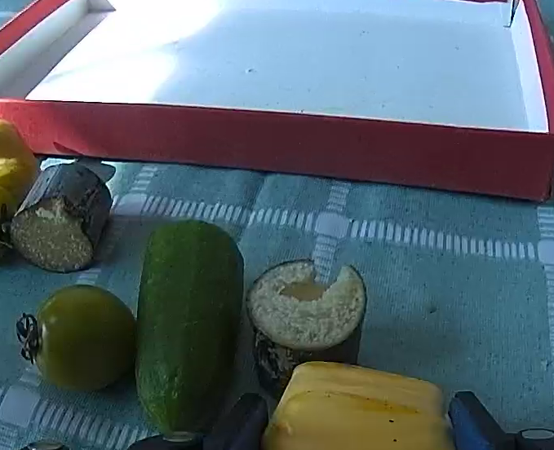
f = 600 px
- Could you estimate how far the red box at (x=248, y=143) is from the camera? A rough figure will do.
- 0.26 metres
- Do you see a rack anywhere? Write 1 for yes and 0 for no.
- 0
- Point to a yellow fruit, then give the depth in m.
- (x=358, y=438), 0.12 metres
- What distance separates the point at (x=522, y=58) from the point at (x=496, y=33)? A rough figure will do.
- 0.04 metres
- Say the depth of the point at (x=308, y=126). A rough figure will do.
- 0.24 metres
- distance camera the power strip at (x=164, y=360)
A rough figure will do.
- not in frame
